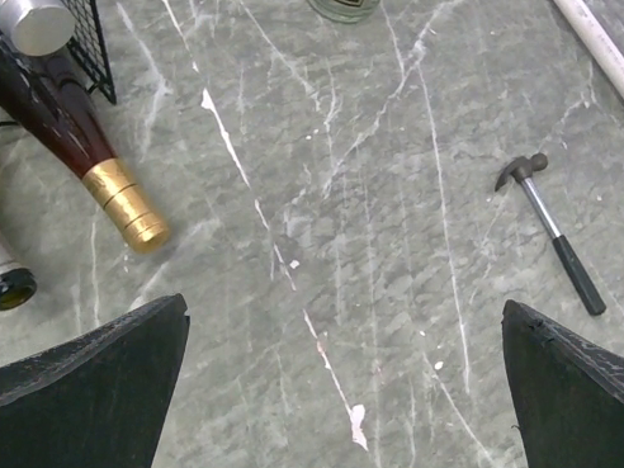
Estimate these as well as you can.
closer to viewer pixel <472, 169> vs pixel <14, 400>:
Pixel <14, 400>
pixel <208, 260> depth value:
43cm
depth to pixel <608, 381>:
8cm
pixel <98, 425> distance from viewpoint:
10cm
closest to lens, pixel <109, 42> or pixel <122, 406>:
Pixel <122, 406>
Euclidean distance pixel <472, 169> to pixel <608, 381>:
46cm
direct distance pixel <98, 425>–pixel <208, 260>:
33cm
